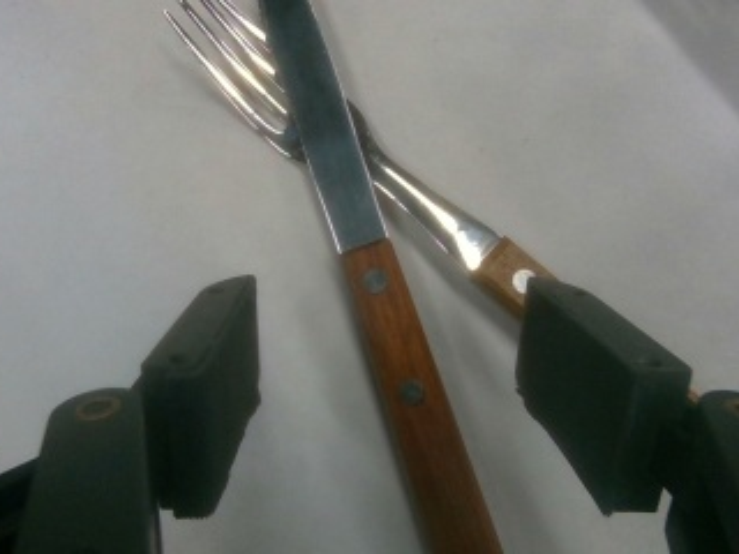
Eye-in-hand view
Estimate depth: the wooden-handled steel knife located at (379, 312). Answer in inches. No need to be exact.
5 inches.

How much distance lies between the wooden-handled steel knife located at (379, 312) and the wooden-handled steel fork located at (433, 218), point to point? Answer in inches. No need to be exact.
1 inch.

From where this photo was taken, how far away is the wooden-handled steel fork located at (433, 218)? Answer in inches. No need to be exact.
5 inches.

